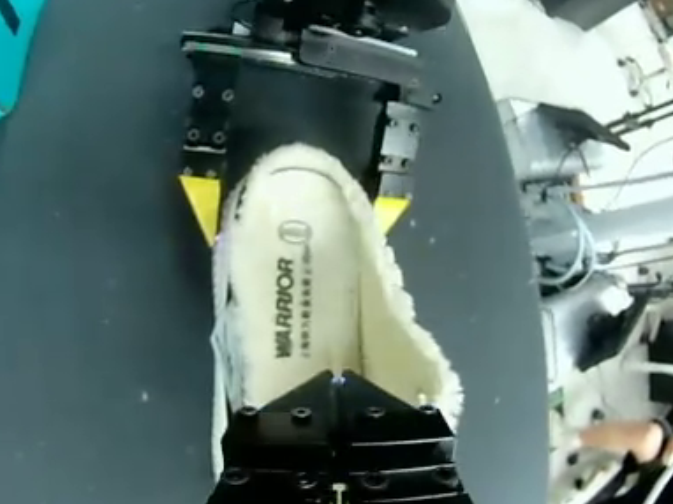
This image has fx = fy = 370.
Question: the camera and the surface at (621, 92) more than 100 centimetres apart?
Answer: yes

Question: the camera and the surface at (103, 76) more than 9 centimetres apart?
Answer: yes

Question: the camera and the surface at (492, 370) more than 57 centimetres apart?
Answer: no

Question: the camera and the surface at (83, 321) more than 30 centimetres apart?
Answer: no

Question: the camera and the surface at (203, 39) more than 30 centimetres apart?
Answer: no

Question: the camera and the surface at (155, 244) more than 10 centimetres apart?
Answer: yes

